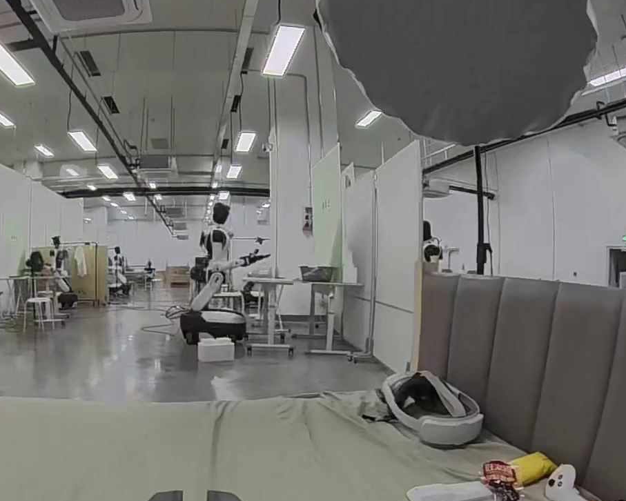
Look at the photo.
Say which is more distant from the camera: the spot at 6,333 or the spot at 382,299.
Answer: spot at 6,333
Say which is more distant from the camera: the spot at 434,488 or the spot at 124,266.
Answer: spot at 124,266
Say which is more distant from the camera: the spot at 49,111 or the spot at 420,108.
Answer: spot at 49,111
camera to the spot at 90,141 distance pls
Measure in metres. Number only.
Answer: 6.89
